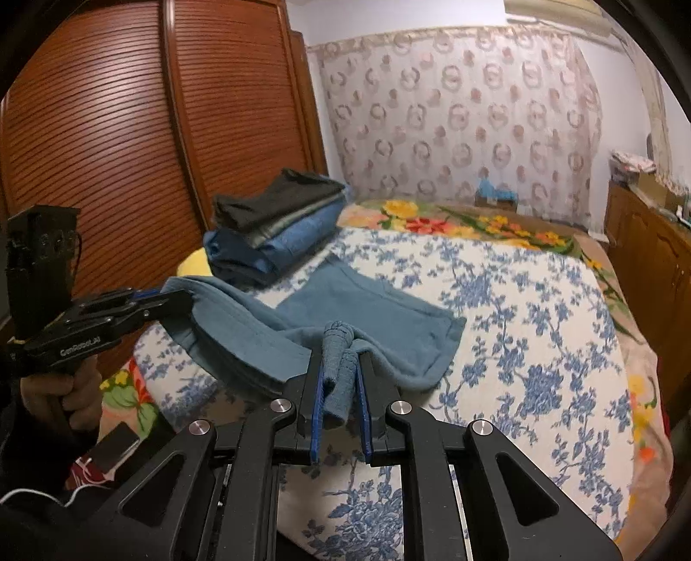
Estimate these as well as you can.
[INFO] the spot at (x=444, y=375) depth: 0.23 m
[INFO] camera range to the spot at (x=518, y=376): 0.21 m
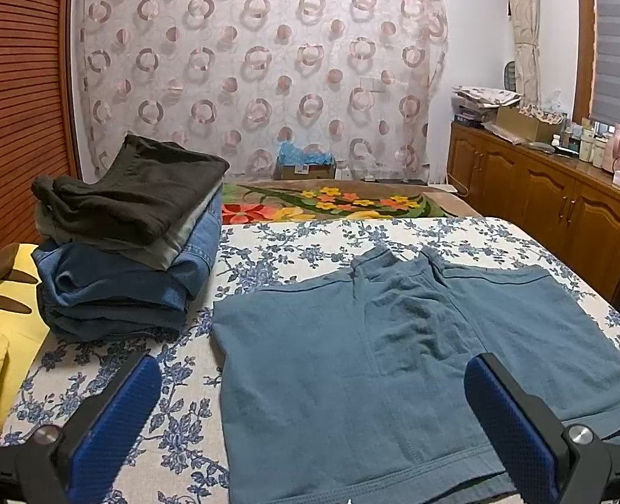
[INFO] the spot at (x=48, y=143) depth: 0.92 m
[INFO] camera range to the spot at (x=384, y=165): 2.28 m
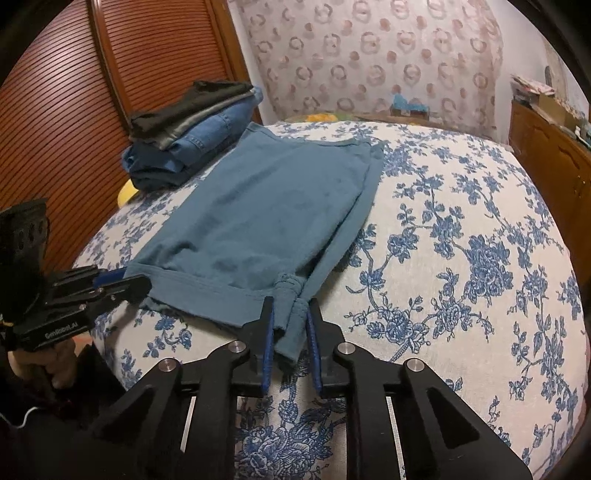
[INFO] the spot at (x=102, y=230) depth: 0.32 m
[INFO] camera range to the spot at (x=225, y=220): 0.22 m
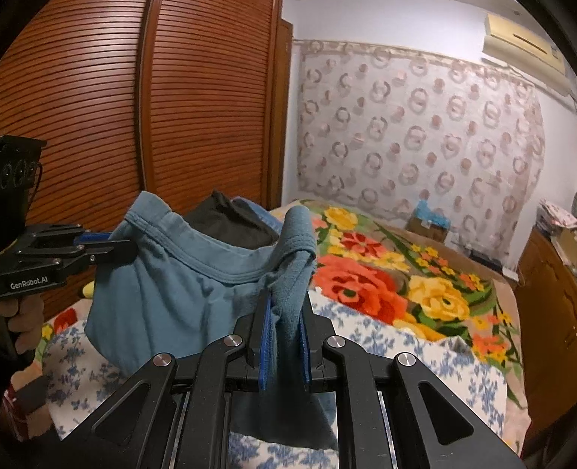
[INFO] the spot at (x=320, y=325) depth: 0.09 m
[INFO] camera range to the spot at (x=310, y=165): 2.17 m
